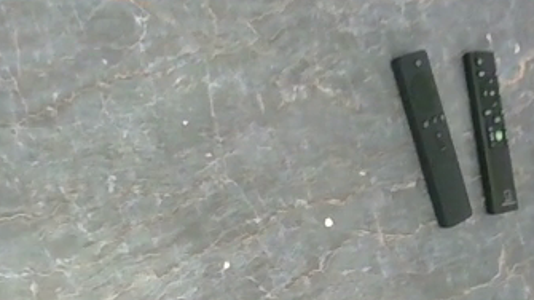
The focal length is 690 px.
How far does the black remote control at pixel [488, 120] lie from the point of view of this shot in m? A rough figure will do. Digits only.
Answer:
0.63
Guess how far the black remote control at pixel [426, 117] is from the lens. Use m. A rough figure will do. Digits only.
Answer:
0.58
